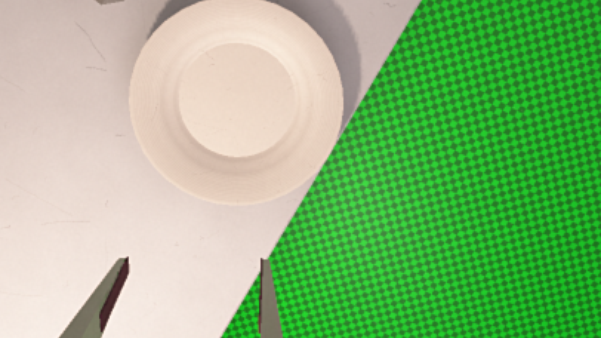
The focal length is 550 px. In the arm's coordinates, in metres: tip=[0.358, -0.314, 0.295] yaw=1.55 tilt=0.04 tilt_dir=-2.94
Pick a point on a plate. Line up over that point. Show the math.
Plate: pixel (236, 101)
Going straight down, the gripper lands at: (241, 99)
Offset right in the image ≈ -0.004 m
Offset up in the image ≈ -0.001 m
Image right, in the arm's axes = (cos(yaw), sin(yaw)) = (cos(1.55), sin(1.55)) = (0.021, 1.000)
Image up, in the arm's axes = (-sin(yaw), cos(yaw)) = (-1.000, 0.021)
Move = offset right · image right + offset up · image up = -0.004 · (0.021, 1.000) + (-0.001) · (-1.000, 0.021) = (0.001, -0.004) m
New position = tip + move = (0.358, -0.314) + (0.001, -0.004) = (0.359, -0.318) m
Length of the move = √(0.001² + (-0.004)²) = 0.004 m
Lined up before the move (within 0.02 m)? 0.004 < 0.02, so yes
